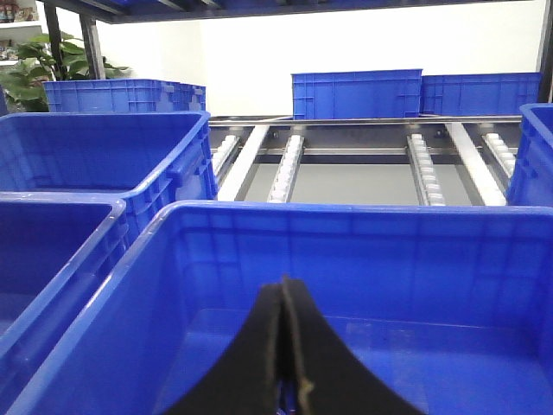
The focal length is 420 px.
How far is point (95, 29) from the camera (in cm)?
187.6
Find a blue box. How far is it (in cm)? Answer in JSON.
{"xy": [486, 94], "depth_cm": 166.1}
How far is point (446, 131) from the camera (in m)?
1.047
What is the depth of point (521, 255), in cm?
45.1
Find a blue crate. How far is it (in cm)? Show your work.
Pixel: (375, 94)
Edge pixels: (292, 96), (419, 93)
Apparent size = sqrt((419 - 292)**2 + (96 - 93)**2) = 127 px
True size ~ 41.5 cm
Distance = focal length * true size / apparent size = 420 * 41.5 / 127 = 137.2 cm
